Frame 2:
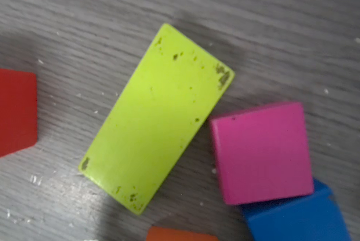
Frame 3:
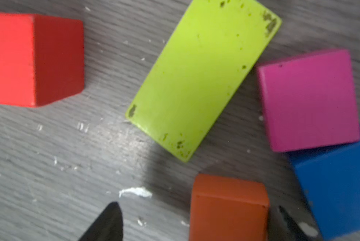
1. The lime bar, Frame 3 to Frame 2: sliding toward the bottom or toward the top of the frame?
toward the bottom
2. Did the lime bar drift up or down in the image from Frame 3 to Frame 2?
down
